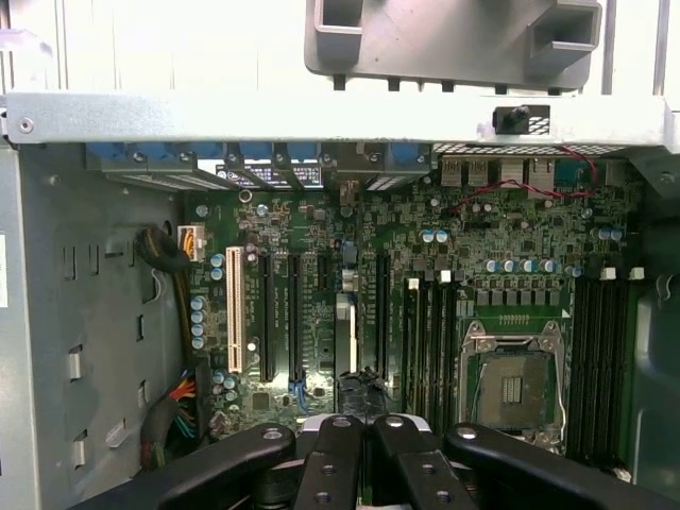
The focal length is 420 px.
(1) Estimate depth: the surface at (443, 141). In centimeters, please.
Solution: 14.2
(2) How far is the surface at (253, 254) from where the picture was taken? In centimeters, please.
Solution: 28.5
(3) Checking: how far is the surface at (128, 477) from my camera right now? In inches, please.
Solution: 8.6
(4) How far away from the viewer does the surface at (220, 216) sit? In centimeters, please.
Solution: 28.9
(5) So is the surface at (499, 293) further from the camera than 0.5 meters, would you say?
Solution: No
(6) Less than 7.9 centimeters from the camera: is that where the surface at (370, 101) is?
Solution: No
